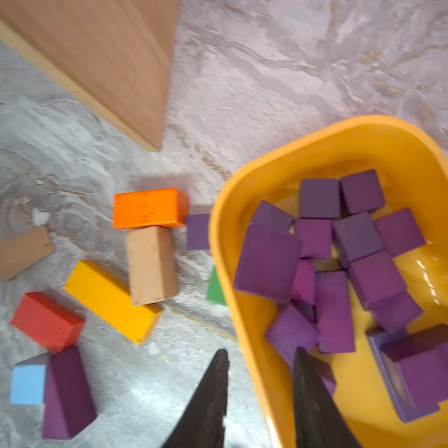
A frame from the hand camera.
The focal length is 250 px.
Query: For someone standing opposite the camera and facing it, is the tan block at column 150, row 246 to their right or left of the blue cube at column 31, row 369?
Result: Left.
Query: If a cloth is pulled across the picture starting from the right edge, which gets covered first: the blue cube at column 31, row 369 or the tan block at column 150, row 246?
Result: The tan block.
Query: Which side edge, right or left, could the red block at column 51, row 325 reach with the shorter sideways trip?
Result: Left.
